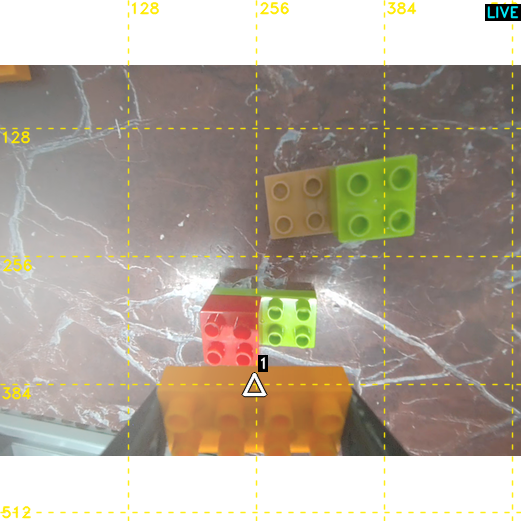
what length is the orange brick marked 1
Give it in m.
0.058 m
